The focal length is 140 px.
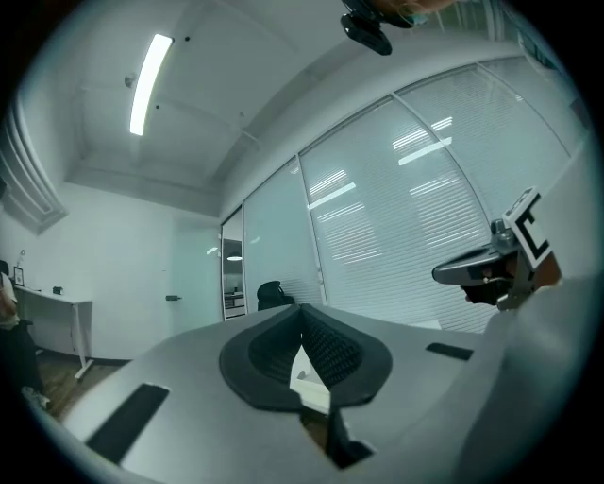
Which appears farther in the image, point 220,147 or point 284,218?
point 220,147

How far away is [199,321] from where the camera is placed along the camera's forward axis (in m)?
1.81

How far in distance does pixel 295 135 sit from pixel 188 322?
10.096 ft

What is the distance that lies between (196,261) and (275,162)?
2037mm

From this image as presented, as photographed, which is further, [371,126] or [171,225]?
[171,225]

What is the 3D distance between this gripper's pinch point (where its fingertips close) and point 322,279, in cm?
95.8

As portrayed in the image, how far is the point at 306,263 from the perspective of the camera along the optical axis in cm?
115.7

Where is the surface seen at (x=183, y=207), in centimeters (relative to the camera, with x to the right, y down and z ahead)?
(-217.2, -59.9, 215.7)

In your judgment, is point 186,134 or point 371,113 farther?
point 186,134

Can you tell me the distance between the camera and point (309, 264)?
1.14 metres

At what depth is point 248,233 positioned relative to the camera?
5.968ft

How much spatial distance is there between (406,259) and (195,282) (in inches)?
107.65

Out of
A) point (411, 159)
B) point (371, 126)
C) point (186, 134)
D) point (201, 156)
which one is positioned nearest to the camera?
point (411, 159)

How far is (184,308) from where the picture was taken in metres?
1.71

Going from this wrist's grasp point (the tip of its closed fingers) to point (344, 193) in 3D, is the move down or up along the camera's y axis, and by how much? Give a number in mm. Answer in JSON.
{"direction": "up", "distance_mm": 409}

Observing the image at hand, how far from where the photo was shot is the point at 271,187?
165.7 centimetres

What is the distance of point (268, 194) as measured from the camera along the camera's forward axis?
1.67m

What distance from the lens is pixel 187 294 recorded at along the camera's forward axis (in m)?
1.82

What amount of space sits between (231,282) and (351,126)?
2934 mm

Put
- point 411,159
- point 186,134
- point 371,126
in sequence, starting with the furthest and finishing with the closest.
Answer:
point 186,134 > point 371,126 > point 411,159

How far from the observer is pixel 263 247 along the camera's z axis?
1.56 metres

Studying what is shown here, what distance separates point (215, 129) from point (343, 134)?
2.13 metres

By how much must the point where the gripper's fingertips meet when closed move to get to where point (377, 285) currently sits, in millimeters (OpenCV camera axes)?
(458, 227, 673)

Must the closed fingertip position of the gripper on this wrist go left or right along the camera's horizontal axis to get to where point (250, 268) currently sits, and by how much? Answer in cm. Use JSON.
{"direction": "left", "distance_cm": 63.1}

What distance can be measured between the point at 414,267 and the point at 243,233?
1.93 meters

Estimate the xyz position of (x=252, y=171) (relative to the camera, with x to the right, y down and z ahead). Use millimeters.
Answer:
(-771, -1081, 2060)

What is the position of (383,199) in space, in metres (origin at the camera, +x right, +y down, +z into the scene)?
(0.538, -0.262, 0.837)
